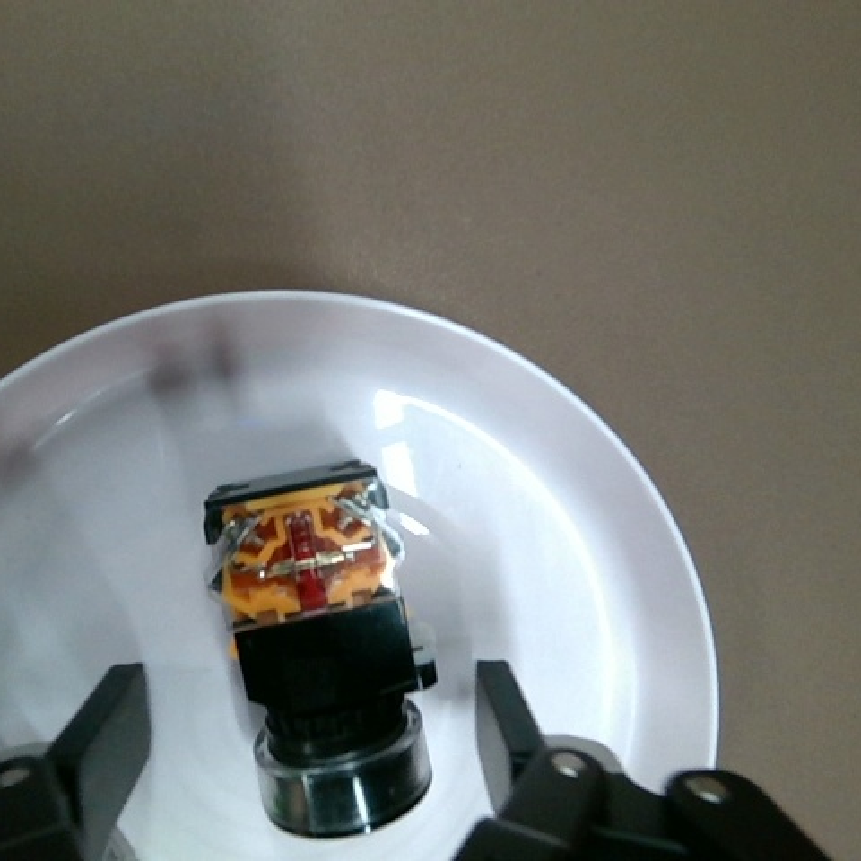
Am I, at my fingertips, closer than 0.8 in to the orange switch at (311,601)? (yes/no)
no
